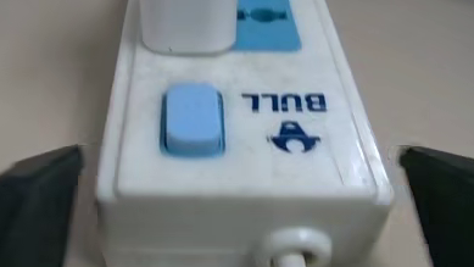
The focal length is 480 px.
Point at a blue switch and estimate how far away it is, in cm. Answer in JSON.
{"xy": [193, 120], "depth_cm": 9.9}
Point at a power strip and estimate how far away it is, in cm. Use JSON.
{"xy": [239, 157], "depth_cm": 9.7}
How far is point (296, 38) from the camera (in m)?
0.125
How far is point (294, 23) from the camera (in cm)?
12.9
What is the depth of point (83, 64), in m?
0.163
